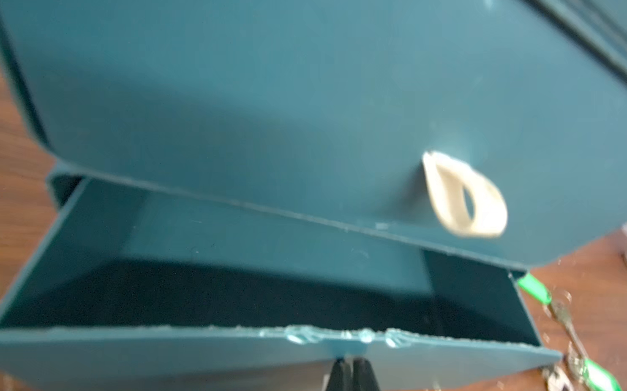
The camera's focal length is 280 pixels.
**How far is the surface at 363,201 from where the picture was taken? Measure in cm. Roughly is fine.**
8 cm

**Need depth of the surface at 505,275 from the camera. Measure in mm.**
141 mm

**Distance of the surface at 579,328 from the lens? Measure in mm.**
240 mm

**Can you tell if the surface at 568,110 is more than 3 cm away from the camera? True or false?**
true

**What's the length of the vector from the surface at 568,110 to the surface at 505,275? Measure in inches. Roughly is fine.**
4 in

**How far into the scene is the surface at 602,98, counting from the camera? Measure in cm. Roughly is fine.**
6 cm

